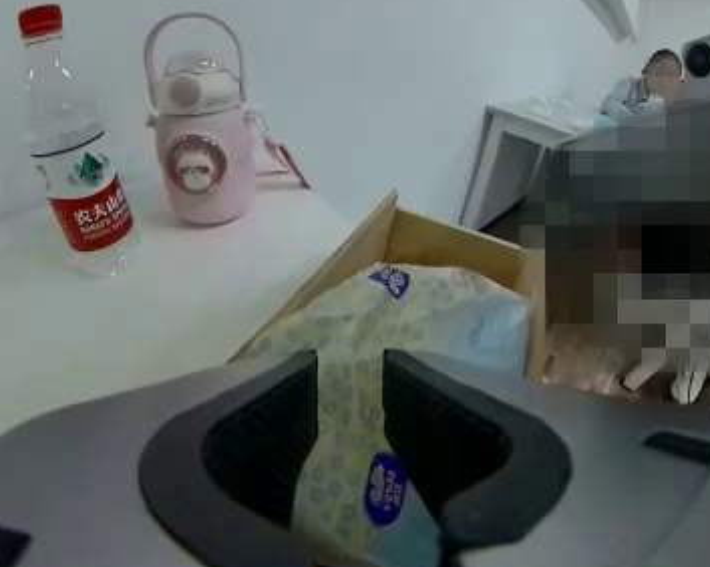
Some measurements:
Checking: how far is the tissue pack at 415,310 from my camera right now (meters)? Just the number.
0.136
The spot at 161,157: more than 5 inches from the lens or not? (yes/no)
yes
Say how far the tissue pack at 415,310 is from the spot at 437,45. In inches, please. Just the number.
28.7
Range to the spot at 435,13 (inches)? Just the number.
19.5
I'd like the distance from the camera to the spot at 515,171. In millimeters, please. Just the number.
1333
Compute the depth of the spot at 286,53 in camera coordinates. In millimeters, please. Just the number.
385
